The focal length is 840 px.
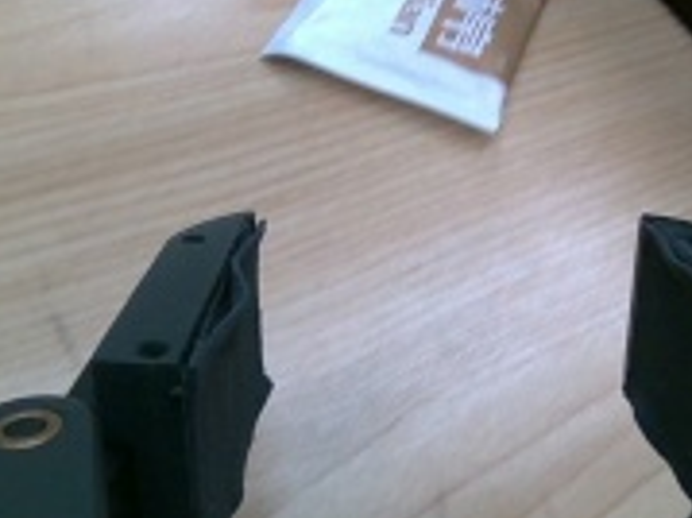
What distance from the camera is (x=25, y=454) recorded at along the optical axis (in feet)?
0.220

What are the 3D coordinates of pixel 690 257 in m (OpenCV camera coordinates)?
(0.036, 0.000, 0.087)

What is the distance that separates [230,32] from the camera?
0.169 meters

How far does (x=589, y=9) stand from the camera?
183 mm

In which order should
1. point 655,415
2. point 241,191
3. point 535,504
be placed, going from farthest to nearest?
1. point 241,191
2. point 535,504
3. point 655,415

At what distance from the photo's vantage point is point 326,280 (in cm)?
14.6

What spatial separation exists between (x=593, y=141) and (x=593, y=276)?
31mm

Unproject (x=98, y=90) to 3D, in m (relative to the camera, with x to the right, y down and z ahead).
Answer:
(-0.047, -0.032, 0.159)

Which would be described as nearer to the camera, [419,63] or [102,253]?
[102,253]

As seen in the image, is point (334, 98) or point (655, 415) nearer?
point (655, 415)

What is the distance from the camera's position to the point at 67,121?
0.510ft

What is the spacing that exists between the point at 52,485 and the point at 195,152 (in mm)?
99

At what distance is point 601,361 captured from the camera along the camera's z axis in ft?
0.470

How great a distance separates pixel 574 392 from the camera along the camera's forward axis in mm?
140

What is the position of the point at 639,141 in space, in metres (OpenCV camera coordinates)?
(0.060, -0.024, 0.167)

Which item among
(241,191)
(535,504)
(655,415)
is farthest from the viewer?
(241,191)

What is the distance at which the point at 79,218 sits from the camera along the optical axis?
146 millimetres

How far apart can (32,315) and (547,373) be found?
0.085 metres

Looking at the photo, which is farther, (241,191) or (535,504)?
(241,191)

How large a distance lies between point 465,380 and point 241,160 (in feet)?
0.187

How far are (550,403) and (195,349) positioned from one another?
0.081 metres

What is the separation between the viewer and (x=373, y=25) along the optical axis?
0.169 metres

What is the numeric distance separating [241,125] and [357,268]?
37 millimetres
